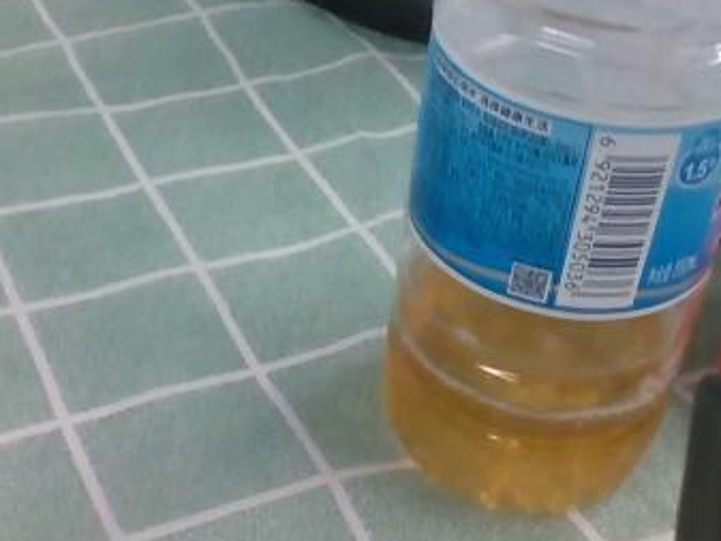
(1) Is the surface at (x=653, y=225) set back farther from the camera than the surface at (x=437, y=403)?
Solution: No.
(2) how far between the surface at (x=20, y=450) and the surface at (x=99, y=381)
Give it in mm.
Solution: 26
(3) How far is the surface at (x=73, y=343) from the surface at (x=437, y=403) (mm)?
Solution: 94
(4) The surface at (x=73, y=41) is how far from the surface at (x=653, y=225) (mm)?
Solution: 240
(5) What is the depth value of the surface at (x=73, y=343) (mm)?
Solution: 310
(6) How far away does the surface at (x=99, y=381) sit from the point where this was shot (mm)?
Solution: 301
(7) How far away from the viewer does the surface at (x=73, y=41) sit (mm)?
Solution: 411
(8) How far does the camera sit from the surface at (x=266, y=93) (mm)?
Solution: 401
